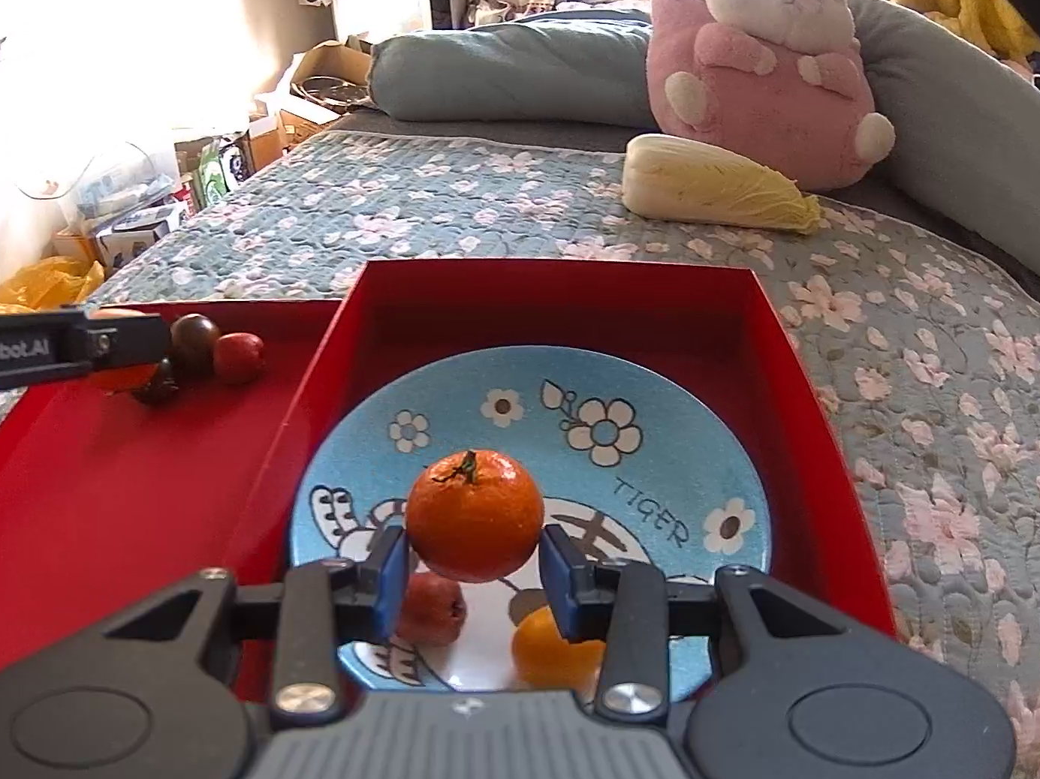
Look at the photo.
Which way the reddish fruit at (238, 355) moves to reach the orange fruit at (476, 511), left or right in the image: right.
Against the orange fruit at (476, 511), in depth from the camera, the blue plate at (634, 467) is farther.
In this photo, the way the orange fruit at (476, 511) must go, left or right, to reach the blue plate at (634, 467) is right.
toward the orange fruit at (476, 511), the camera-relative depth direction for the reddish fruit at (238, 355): closer
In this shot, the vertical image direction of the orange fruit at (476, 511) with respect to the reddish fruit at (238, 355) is down.
